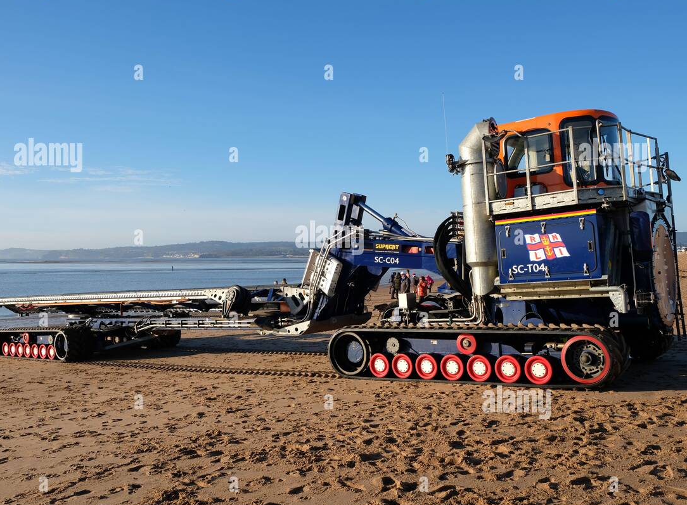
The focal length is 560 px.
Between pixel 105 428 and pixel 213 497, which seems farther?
pixel 105 428

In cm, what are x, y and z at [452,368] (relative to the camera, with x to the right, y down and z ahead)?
(214, 228, 1105)

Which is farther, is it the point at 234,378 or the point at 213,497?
the point at 234,378

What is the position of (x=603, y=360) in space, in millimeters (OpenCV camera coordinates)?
(4387, 1822, 9583)

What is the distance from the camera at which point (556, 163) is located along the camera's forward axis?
10048 millimetres

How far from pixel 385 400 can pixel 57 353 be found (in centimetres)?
1142

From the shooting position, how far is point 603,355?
9.58m

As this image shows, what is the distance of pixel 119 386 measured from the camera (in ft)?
40.6

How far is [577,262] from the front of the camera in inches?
389

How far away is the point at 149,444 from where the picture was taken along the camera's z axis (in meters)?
7.65

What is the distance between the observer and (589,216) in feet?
32.0

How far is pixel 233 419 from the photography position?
29.3 ft

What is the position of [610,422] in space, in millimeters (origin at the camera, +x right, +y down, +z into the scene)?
(3802, 2422, 8067)

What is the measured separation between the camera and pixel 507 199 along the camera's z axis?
1056 cm

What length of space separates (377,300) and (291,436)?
28.0m

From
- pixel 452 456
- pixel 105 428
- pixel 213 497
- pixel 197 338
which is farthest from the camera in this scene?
pixel 197 338

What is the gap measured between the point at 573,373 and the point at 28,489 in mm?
8419

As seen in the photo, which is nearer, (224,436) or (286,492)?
(286,492)

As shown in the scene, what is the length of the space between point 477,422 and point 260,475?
3.54 m

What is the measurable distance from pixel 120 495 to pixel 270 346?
490 inches

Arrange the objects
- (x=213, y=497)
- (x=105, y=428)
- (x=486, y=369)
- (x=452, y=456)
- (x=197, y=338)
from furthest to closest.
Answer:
(x=197, y=338) > (x=486, y=369) > (x=105, y=428) > (x=452, y=456) > (x=213, y=497)

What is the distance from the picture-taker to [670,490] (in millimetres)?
5643

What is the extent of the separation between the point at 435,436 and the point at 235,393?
4.84 metres
